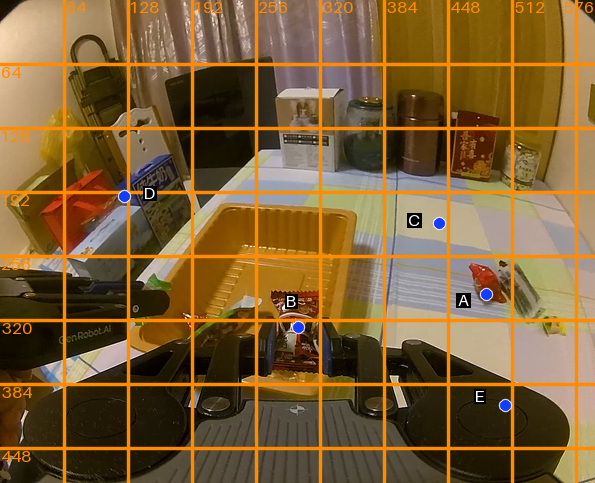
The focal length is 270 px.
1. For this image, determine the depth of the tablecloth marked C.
About 0.45 m
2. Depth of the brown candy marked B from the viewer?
About 0.14 m
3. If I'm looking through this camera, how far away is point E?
About 0.05 m
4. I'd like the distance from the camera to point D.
About 0.78 m
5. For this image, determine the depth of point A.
About 0.31 m
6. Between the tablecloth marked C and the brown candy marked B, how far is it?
About 0.41 m
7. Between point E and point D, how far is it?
About 0.98 m
